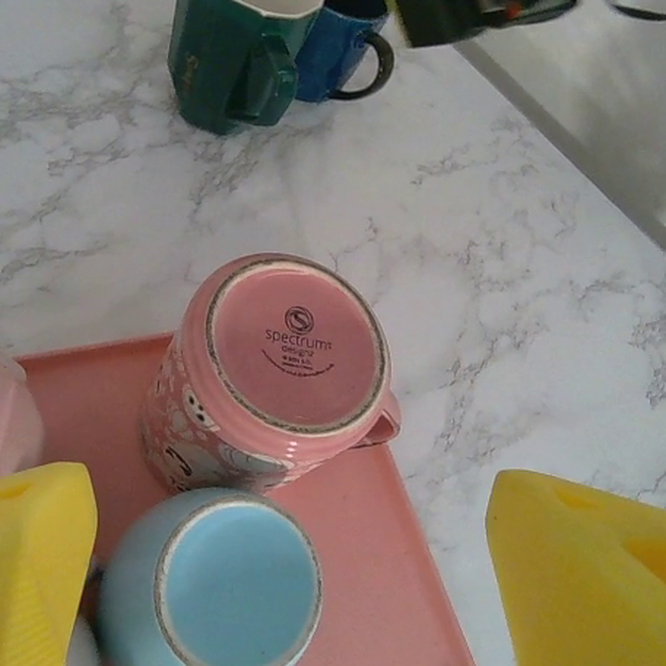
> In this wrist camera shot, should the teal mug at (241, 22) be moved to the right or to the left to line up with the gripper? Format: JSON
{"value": "right"}
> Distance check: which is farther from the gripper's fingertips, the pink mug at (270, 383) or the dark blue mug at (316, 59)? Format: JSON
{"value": "dark blue mug"}
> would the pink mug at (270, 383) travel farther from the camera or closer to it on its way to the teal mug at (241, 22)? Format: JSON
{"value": "farther"}
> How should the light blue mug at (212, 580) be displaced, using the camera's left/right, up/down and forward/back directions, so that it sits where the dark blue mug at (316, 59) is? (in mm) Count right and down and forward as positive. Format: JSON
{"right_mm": 46, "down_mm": -277, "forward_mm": 238}
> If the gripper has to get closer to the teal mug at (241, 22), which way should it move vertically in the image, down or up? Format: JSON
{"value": "up"}
